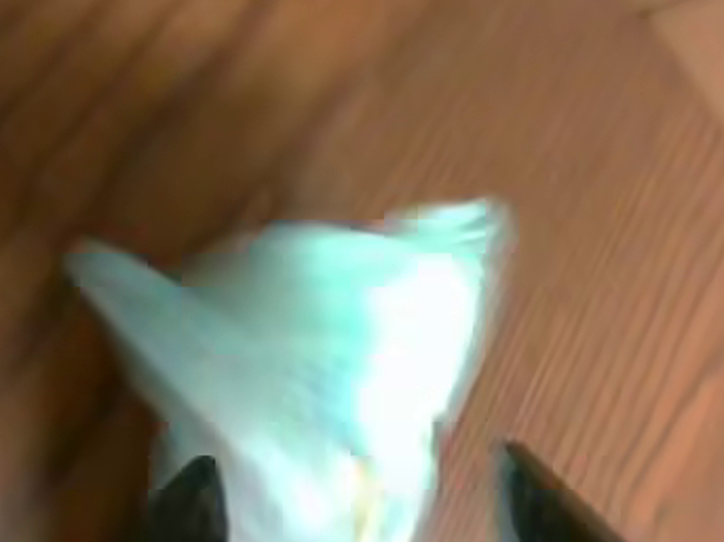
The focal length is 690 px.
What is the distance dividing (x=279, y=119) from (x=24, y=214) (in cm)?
6.8

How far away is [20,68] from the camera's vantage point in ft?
0.485

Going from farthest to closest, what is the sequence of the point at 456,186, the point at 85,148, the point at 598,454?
the point at 598,454 → the point at 456,186 → the point at 85,148

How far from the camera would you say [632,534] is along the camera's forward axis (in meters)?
0.246

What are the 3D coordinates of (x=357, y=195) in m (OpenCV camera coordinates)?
(-0.001, -0.021, 0.193)

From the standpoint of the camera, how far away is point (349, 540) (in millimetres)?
153

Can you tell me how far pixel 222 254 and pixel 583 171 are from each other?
13.5cm

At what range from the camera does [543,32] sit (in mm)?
233

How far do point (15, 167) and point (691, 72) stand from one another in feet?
0.815

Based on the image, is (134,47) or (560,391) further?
(560,391)

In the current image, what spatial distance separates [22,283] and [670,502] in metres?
0.233

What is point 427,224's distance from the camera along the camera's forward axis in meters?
0.204

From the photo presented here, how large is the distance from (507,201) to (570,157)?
3.4cm

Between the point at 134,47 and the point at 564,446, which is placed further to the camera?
the point at 564,446

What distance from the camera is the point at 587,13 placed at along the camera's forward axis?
24.5 cm

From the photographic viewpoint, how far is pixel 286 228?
0.591 feet

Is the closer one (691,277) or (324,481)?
(324,481)

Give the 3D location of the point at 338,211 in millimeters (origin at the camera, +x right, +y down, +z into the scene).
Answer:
(-6, -16, 189)

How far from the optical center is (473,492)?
20.8 cm

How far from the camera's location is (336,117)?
190mm

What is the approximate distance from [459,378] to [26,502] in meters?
0.120

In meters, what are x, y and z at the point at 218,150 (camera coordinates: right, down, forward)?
(-0.036, -0.030, 0.172)

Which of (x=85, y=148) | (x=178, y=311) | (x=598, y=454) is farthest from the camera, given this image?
(x=598, y=454)
